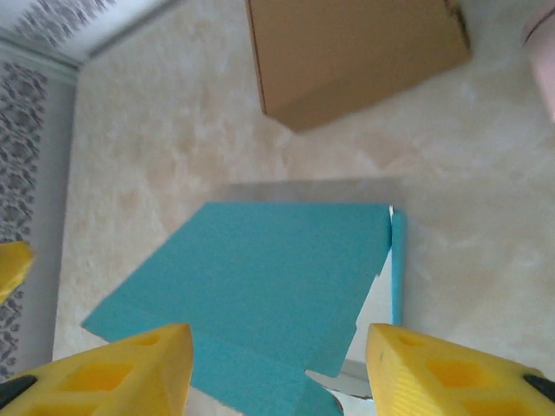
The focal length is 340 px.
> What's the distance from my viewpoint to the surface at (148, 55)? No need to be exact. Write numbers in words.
Fifty centimetres.
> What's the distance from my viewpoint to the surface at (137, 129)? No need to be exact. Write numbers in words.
Fifty centimetres.
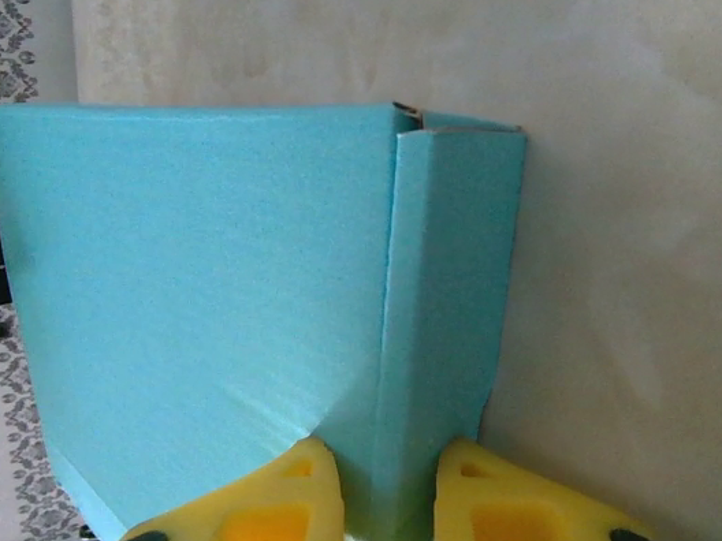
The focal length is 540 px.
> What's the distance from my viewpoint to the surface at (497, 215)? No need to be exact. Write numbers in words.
Eight centimetres.
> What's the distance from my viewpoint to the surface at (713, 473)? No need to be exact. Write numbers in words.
Six centimetres.
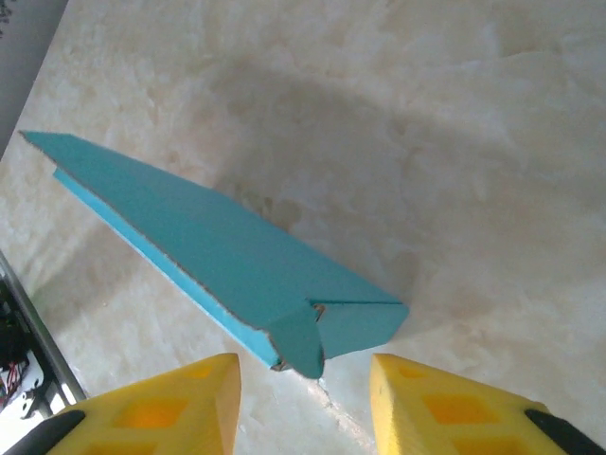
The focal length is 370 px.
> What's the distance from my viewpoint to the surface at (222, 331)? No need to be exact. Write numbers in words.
Thirty-one centimetres.
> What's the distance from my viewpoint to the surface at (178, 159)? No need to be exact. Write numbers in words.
Thirty-seven centimetres.
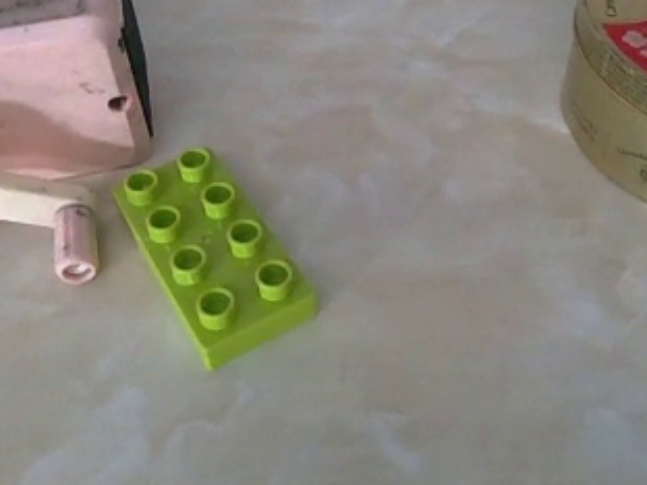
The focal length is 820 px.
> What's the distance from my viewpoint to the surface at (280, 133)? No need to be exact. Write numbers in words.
Twenty-six centimetres.
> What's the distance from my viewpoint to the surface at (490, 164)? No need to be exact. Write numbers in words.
Twenty-five centimetres.
